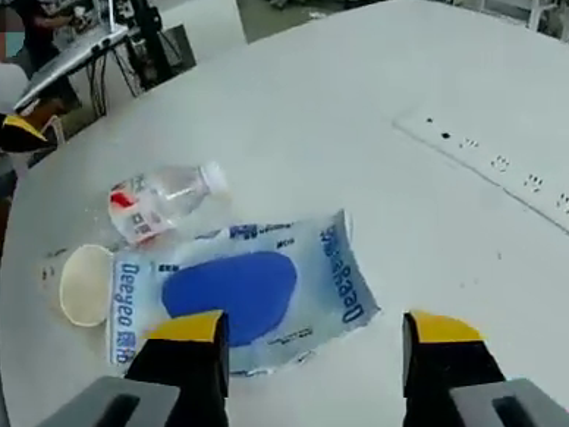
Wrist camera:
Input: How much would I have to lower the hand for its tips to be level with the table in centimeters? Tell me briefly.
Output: The fingertips are 8.3 cm off the table.
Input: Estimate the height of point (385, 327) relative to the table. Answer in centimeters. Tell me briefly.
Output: Point (385, 327) is 0.0 cm above the table.
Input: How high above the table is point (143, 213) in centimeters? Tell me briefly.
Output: Relative to the table, the height of point (143, 213) is 3.9 cm.
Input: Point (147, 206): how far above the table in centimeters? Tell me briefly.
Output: Measured up from the table, point (147, 206) is at 4.3 cm.
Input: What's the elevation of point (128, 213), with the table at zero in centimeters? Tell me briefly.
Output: Measured up from the table, point (128, 213) is at 4.5 cm.
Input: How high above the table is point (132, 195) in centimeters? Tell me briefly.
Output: Measured up from the table, point (132, 195) is at 5.3 cm.
